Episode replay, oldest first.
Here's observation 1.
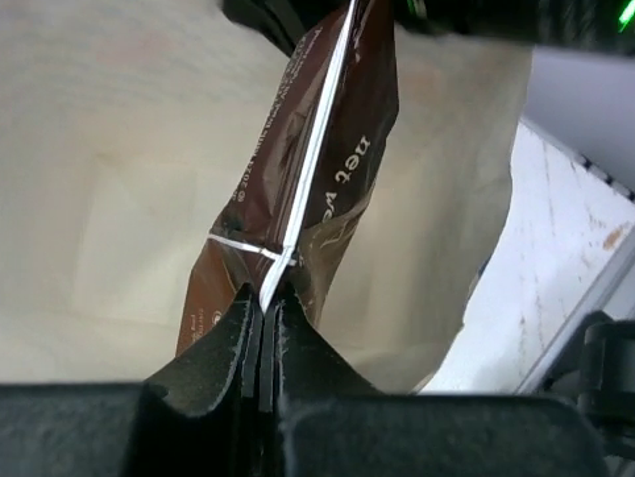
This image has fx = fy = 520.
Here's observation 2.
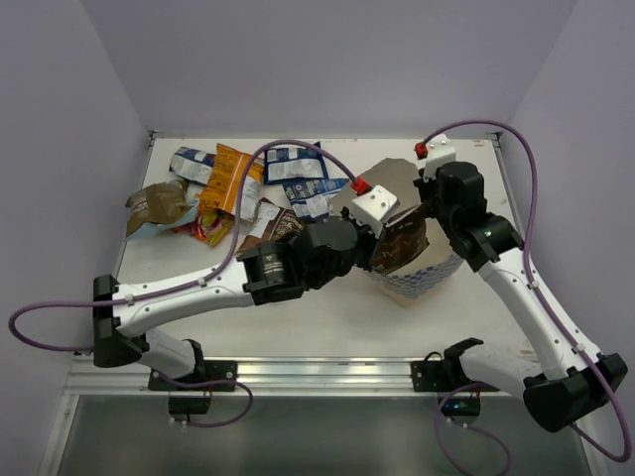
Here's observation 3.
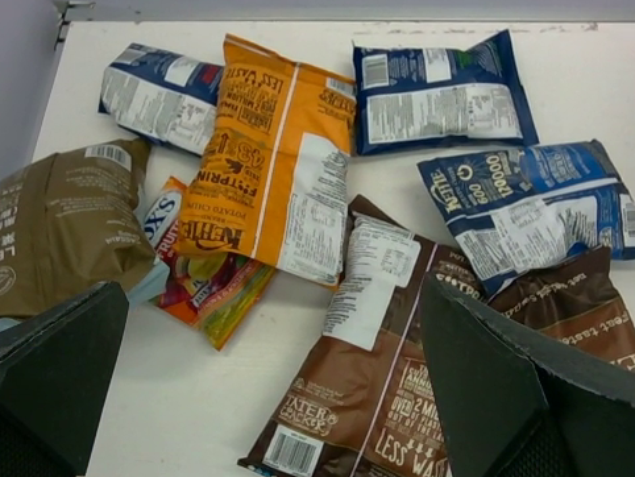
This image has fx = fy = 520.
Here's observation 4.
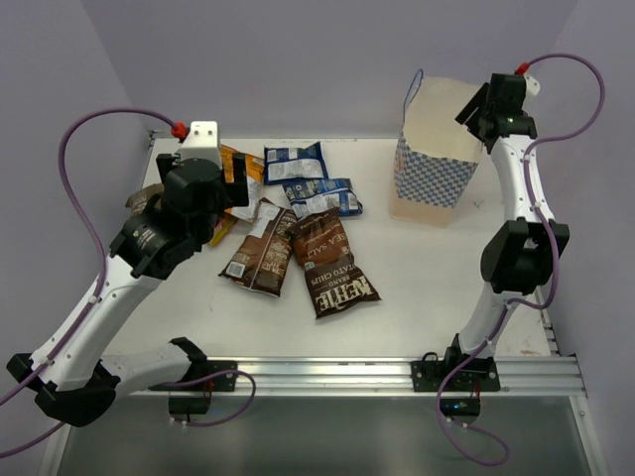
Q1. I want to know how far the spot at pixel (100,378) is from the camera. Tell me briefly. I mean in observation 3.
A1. Approximately 0.132 meters.

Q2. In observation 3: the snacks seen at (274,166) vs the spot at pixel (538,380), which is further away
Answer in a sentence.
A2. That's the snacks seen at (274,166).

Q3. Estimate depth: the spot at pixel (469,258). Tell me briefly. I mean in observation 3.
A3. Close to 0.452 meters.

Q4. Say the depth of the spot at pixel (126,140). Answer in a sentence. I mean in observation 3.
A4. The camera is 0.540 meters from the spot at pixel (126,140).

